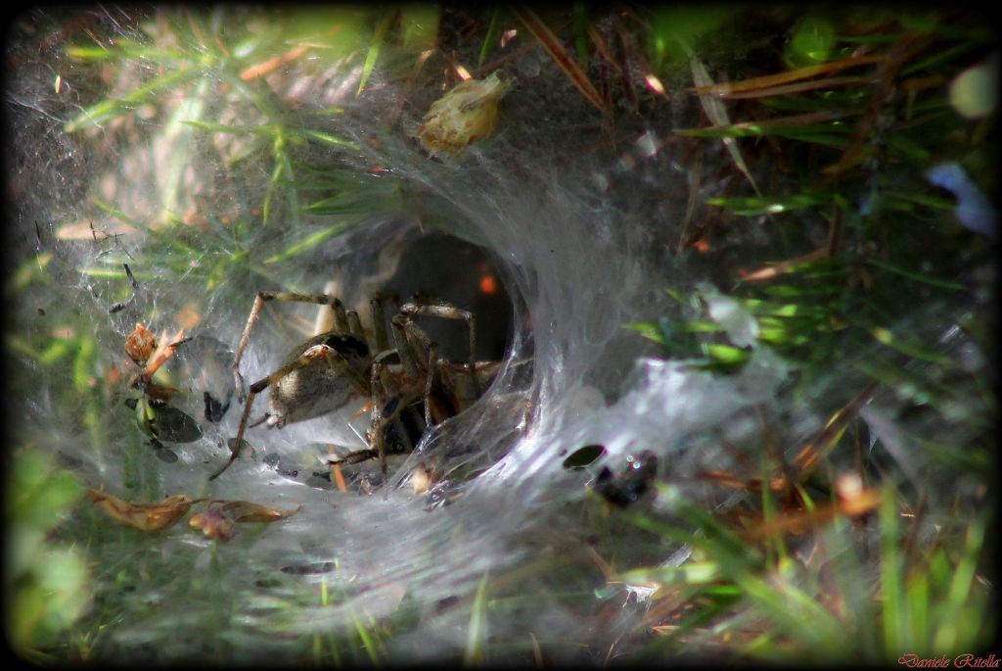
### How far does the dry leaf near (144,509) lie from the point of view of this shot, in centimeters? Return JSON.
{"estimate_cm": 9.1}

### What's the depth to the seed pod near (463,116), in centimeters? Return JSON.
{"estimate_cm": 9.6}

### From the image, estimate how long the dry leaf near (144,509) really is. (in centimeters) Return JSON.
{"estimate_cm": 1.4}

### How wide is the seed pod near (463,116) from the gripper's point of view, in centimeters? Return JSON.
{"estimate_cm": 0.7}

